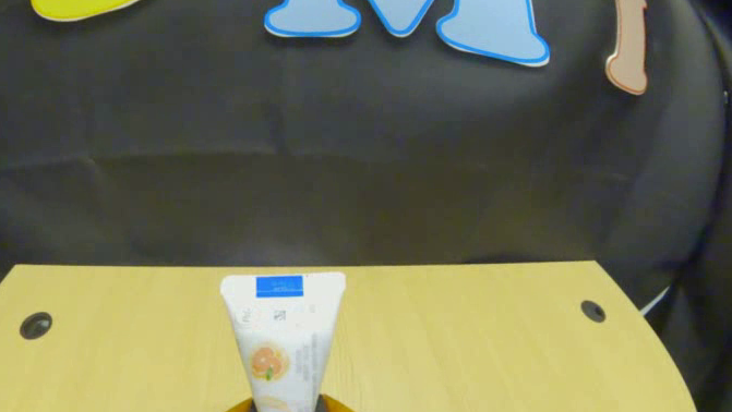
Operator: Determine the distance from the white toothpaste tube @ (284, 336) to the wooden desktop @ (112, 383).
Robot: 0.363 metres
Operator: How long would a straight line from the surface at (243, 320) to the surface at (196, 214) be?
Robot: 0.468 metres
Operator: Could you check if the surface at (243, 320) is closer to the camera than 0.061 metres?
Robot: no
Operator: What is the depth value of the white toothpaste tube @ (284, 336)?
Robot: 0.098 metres
